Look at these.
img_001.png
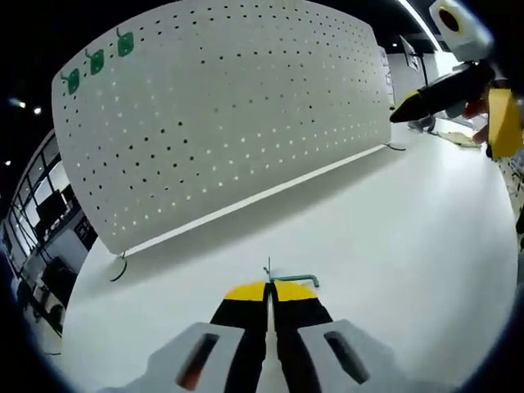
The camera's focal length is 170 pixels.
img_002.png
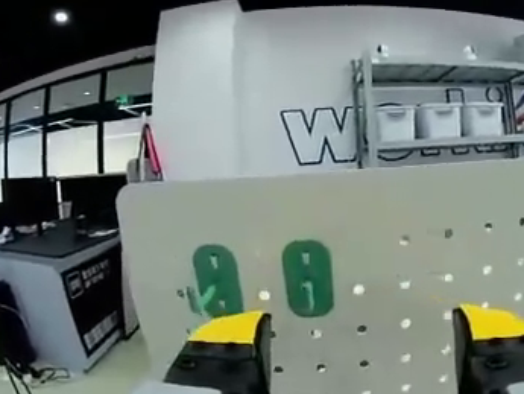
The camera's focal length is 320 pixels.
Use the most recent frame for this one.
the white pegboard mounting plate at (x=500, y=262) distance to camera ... 147 millimeters
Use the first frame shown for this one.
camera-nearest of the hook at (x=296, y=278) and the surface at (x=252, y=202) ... the hook at (x=296, y=278)
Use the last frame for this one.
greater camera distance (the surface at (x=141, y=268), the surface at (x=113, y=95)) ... the surface at (x=113, y=95)
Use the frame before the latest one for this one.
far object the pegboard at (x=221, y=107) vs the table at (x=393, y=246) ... the pegboard
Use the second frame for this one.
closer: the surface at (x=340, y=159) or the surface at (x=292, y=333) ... the surface at (x=292, y=333)
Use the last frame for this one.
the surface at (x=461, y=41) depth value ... 2255 millimeters
